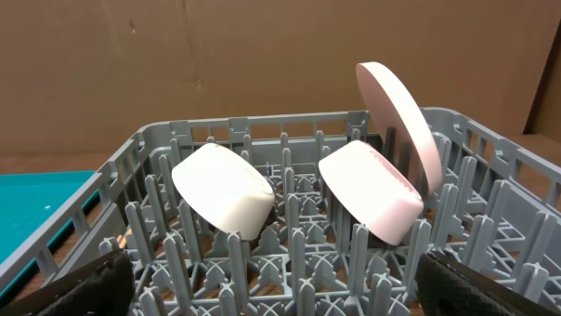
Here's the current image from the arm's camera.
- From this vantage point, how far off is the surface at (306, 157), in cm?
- It's roughly 49.4 centimeters from the lens.
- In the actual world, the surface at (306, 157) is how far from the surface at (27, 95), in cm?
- Best guess: 56.9 centimeters.
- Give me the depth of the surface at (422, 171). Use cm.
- I'd say 33.0 centimeters.
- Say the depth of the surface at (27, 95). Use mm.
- Approximately 586 millimeters.
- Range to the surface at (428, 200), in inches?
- 14.1 inches or so.
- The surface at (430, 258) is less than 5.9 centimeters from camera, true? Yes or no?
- No
